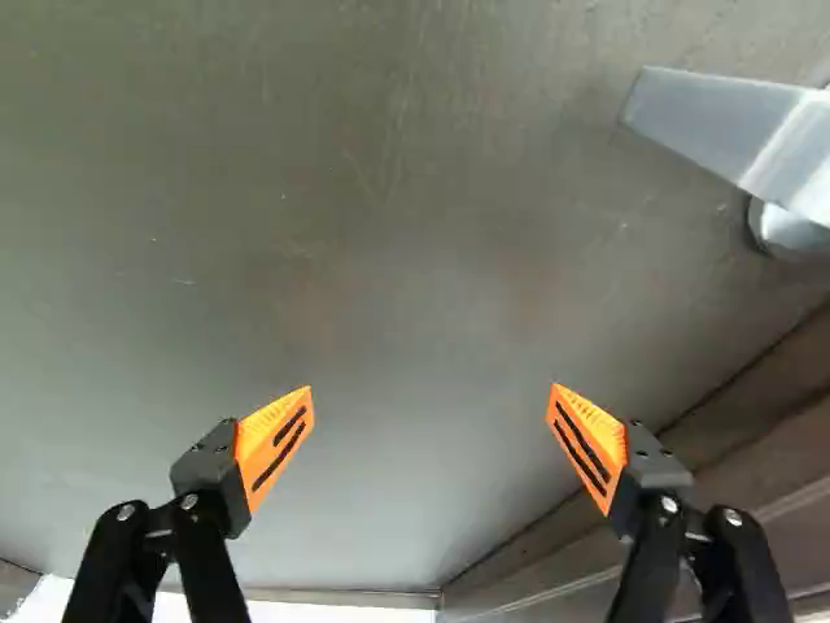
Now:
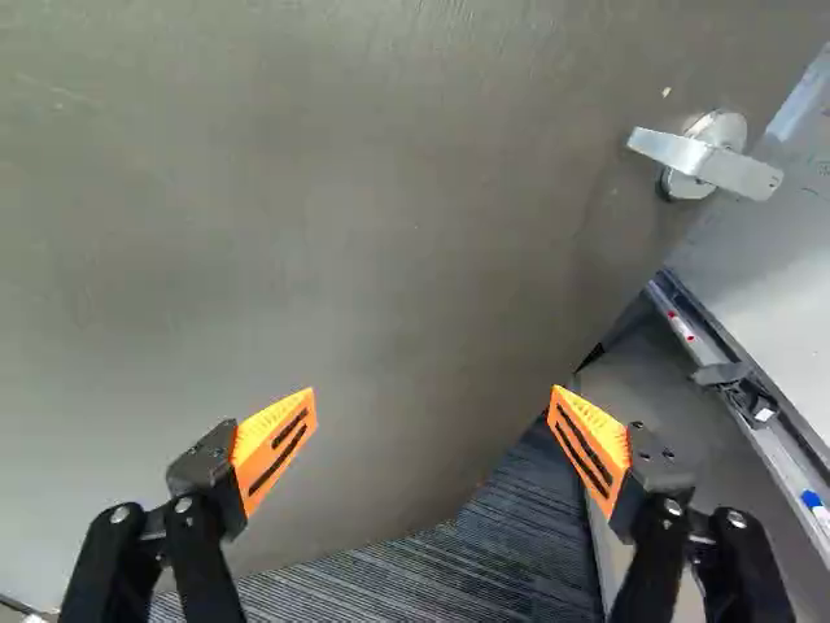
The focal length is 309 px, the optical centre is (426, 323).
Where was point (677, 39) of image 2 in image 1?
out of view
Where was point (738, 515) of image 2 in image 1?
on the gripper
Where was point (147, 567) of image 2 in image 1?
on the gripper
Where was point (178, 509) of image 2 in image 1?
on the gripper
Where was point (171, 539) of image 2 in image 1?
on the gripper
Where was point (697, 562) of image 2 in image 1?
on the gripper
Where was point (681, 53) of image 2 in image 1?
out of view
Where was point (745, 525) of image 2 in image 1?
on the gripper
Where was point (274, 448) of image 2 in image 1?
on the gripper
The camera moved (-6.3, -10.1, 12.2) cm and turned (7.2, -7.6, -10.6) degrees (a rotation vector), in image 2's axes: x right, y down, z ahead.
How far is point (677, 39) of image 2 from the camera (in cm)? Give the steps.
In image 1: out of view, so can't triangulate
Estimated depth ≈ 22.9 cm
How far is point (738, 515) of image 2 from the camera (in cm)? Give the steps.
In image 1: it moves with the camera, so can't triangulate
Estimated depth ≈ 9.9 cm
